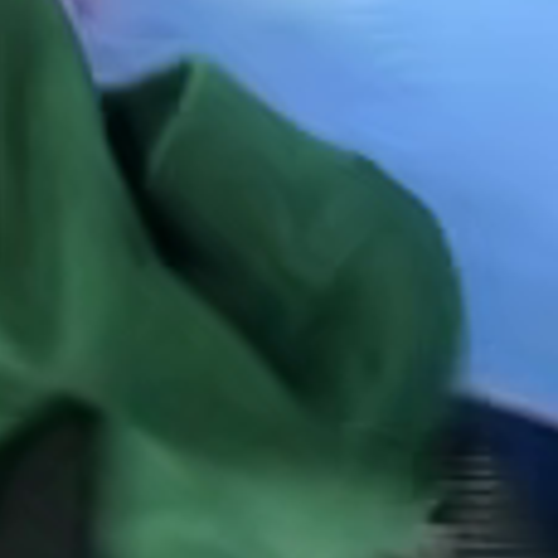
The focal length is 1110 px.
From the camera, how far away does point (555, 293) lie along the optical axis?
0.172 meters

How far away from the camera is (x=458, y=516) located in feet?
0.500

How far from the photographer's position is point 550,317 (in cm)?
17.5

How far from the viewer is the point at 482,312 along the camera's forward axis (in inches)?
7.12
